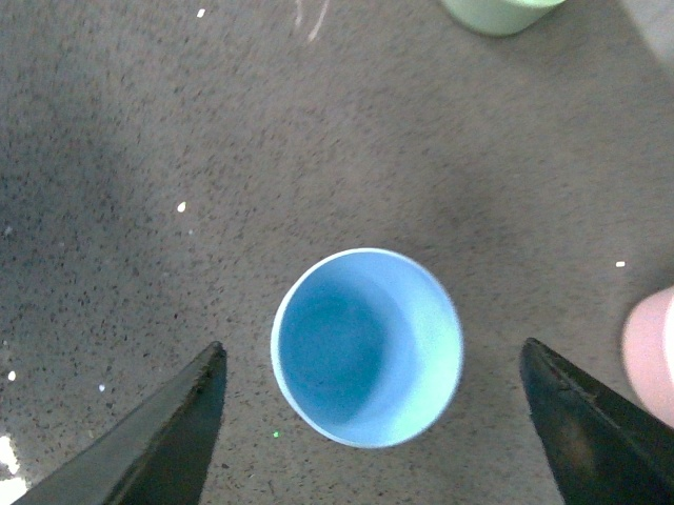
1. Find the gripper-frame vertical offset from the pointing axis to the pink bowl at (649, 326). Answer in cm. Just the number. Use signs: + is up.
-11.0
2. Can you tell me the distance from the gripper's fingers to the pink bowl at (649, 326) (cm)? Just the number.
27.1
